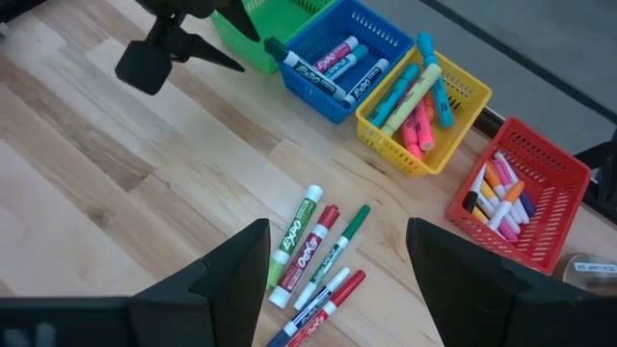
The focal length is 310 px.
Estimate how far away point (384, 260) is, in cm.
35.2
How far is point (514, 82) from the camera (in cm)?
163.0
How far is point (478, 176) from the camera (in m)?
0.38
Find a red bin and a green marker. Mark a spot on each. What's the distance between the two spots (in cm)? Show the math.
Red bin: at (553, 173), depth ≈ 38.9 cm
Green marker: at (337, 250), depth ≈ 33.9 cm
Difference in the image plane ≈ 28.8 cm
Depth difference = 38.9 - 33.9 = 5.0 cm
Distance = √(difference in the image plane² + depth difference²) = √(28.8² + 5.0²) = 29.2 cm
